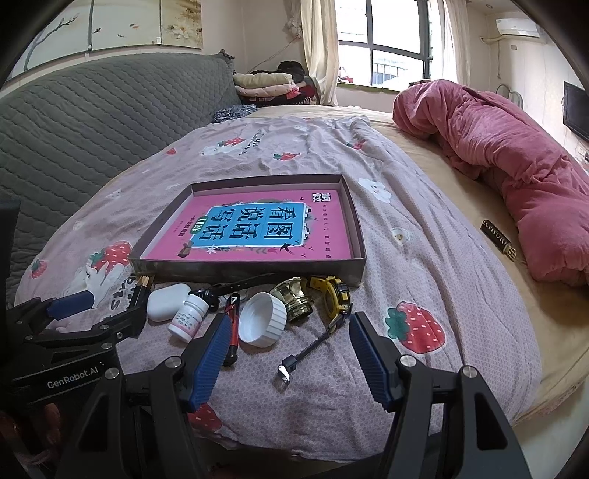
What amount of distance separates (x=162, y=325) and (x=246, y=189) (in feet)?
0.948

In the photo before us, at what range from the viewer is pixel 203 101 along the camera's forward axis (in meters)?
1.097

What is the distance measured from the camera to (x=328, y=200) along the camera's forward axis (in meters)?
0.368

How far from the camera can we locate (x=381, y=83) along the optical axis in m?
2.508

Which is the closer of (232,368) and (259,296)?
(232,368)

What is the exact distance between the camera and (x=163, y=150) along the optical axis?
0.725 metres

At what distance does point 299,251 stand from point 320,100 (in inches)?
100.72

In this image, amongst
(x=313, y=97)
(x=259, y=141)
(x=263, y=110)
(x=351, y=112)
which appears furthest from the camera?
(x=313, y=97)

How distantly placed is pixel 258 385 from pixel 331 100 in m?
2.721

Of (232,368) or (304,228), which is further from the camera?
(304,228)

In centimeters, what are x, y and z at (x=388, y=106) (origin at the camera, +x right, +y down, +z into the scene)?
(122.7, -193.7, 223.4)

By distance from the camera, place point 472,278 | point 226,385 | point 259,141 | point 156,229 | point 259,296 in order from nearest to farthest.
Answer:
1. point 226,385
2. point 259,296
3. point 472,278
4. point 156,229
5. point 259,141

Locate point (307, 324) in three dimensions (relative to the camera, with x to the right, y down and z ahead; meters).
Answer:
(0.015, 0.065, 0.214)

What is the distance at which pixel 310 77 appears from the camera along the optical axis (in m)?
1.931

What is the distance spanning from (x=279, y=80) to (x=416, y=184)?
1.717 m

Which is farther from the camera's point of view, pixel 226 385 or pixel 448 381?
pixel 226 385

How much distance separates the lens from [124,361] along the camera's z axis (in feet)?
0.605

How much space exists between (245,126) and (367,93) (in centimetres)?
232.5

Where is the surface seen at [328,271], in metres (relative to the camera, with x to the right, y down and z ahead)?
(0.036, 0.013, 0.229)

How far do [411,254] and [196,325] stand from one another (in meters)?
0.278

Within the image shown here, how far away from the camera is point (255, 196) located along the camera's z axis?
39.8 centimetres

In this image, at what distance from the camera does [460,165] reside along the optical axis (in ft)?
1.759

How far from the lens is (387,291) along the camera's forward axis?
9.15 inches
